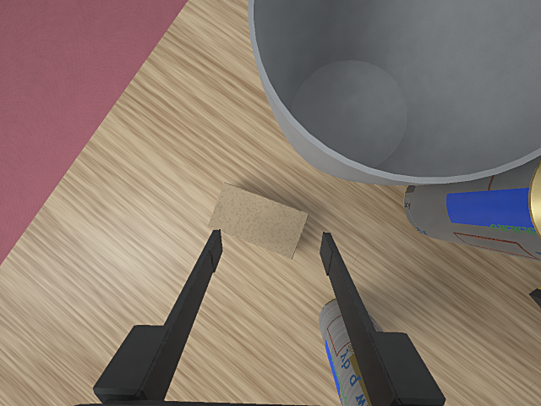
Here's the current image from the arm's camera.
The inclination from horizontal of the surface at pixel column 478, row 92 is 79 deg.
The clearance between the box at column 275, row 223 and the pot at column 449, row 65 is 1.6 inches.
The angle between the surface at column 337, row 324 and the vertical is 0 deg.
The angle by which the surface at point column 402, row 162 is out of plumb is 14 deg.
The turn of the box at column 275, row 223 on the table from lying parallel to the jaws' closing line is 19 deg.
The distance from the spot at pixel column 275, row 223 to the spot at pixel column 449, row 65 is 7.7 inches.
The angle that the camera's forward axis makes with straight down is 4 deg.
